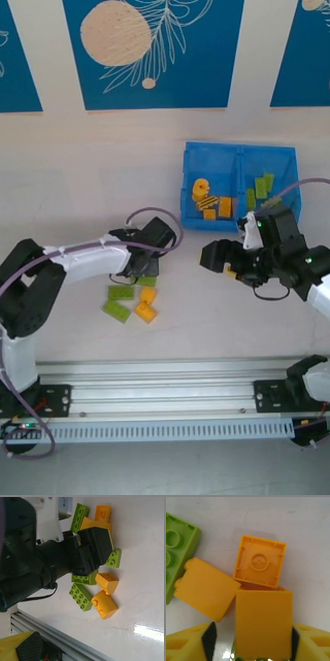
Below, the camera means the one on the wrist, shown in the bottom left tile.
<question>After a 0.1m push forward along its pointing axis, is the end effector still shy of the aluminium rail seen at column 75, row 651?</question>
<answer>Yep.</answer>
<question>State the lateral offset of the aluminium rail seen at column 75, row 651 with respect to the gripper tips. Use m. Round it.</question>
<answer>Left 0.08m.</answer>
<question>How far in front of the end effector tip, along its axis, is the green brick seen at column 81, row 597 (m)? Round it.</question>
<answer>0.23m.</answer>
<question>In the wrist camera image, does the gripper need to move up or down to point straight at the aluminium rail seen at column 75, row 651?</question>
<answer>Down.</answer>
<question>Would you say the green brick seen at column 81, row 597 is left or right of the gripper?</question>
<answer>Left.</answer>
